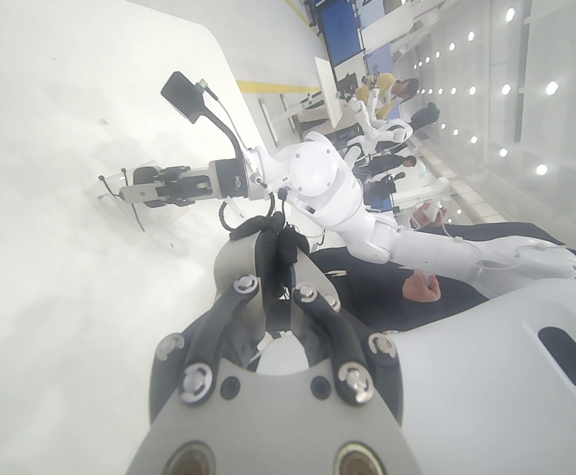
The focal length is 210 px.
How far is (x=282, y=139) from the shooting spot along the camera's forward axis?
2547 millimetres

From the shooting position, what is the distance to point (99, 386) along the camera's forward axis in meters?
0.248

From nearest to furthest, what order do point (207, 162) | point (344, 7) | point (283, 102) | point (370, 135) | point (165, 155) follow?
point (165, 155) → point (207, 162) → point (370, 135) → point (283, 102) → point (344, 7)

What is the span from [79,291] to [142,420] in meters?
0.194

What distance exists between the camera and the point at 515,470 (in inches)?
8.41

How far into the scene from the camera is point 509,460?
0.218 meters

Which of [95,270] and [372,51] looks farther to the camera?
[372,51]

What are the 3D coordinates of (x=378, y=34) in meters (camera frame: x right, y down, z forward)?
(2.189, -4.923, 5.182)

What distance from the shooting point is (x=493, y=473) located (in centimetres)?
21.9

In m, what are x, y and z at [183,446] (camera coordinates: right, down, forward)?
(-0.024, 0.049, 0.048)

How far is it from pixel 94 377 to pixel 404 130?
2762 millimetres

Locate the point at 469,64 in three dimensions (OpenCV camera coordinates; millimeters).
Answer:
(3998, -3822, 4797)

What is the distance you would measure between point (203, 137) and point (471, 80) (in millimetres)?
6915

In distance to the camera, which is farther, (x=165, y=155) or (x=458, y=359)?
(x=165, y=155)

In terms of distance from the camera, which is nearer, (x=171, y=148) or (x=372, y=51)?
(x=171, y=148)

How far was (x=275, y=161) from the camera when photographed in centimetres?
29.0

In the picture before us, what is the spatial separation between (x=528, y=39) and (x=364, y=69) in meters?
2.649

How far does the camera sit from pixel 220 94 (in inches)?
22.41

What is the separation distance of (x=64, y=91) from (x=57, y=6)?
0.130 m

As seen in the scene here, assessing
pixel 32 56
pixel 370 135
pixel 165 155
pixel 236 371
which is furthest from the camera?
pixel 370 135

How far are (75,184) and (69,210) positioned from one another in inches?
1.43

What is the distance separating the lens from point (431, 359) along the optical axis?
30.7 centimetres

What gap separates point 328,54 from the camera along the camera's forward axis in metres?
5.518
